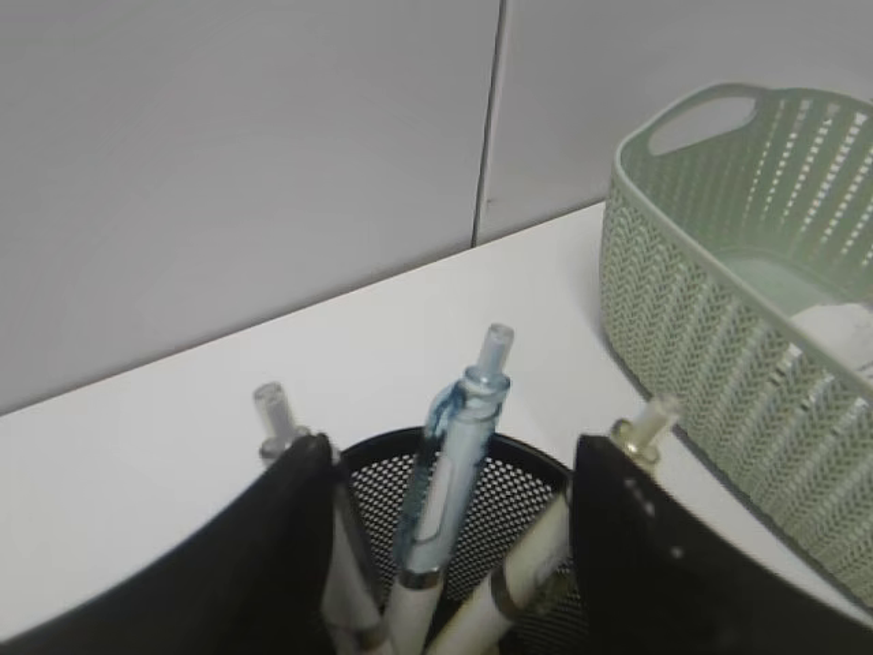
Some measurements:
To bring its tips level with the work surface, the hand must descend 11.6 cm.
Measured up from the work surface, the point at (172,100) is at 10.9 cm.
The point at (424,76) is 9.8 cm above the work surface.
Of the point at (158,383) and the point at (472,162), the point at (472,162) is higher.
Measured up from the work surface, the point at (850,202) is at 4.7 cm.
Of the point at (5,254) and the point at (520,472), the point at (5,254) is lower.
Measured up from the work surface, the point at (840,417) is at 7.3 cm.
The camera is 22.4 cm above the work surface.
